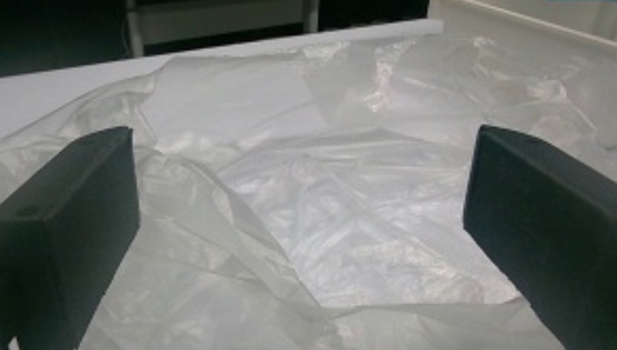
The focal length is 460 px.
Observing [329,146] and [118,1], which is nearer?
[329,146]

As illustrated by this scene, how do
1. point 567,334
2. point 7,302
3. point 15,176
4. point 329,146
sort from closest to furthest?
1. point 7,302
2. point 567,334
3. point 15,176
4. point 329,146

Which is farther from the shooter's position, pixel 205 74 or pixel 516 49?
pixel 516 49

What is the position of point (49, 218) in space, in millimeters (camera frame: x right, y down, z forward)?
(-37, 6, 63)

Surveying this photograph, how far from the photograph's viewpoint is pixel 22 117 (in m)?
0.35

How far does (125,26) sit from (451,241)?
1.71m

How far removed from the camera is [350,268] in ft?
0.78

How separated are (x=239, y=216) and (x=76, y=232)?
0.233ft

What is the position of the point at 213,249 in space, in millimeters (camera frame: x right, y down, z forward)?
(-27, 21, 126)

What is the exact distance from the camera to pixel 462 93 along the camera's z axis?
298 mm

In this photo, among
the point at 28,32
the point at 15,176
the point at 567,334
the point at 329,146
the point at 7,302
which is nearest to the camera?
the point at 7,302

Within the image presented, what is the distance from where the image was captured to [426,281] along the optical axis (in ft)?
0.77

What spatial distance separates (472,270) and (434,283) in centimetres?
2.4

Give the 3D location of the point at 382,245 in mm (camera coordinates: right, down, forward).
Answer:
(39, 38, 254)

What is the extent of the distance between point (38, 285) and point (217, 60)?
7.68 inches

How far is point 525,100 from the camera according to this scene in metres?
0.28

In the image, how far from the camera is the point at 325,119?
275 millimetres

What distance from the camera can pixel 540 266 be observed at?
0.09m

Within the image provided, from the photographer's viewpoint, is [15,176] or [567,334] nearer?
[567,334]

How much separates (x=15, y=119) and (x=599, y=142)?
1.345 feet

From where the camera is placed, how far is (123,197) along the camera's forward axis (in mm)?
92

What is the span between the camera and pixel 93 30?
5.299ft

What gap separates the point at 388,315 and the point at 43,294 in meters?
0.08
